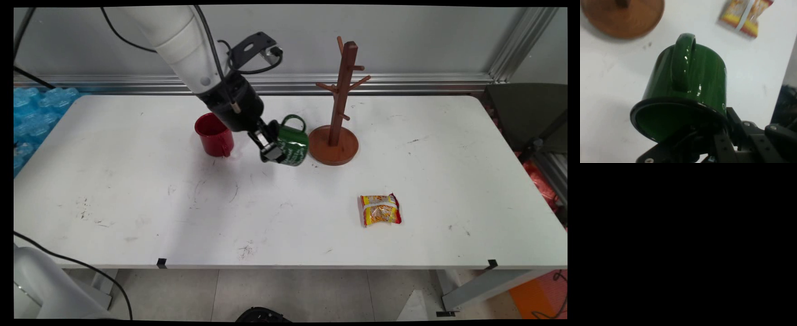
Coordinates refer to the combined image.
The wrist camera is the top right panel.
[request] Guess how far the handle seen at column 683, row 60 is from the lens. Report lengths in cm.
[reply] 12.9 centimetres
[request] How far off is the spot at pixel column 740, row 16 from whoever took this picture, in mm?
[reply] 407 millimetres
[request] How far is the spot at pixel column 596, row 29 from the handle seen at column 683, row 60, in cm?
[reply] 30.9 centimetres
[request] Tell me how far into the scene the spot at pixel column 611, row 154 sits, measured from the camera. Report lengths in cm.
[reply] 35.0 centimetres
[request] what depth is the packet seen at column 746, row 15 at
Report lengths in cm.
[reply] 40.5 centimetres
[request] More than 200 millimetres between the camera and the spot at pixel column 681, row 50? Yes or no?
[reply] no
